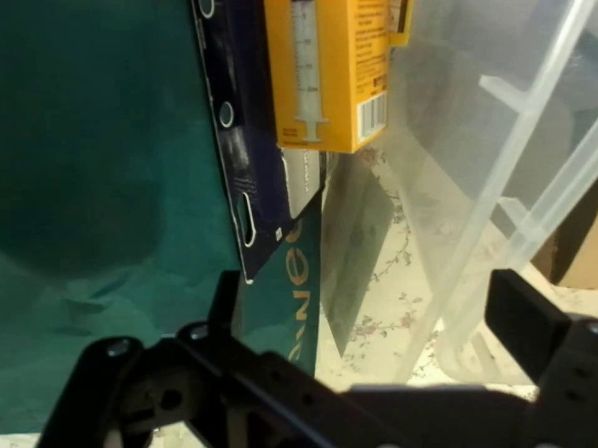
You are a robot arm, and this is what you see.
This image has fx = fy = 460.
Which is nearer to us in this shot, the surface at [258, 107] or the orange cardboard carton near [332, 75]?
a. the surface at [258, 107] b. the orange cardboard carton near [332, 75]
b
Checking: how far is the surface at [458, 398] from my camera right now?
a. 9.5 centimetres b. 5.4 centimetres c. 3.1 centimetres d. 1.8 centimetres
a
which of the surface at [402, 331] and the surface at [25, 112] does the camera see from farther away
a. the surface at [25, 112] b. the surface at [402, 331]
b
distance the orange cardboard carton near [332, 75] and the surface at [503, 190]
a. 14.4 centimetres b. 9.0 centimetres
b
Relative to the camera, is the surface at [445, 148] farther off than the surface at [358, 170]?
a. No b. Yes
a
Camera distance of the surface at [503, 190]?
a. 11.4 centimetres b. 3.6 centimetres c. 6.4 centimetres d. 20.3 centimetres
d
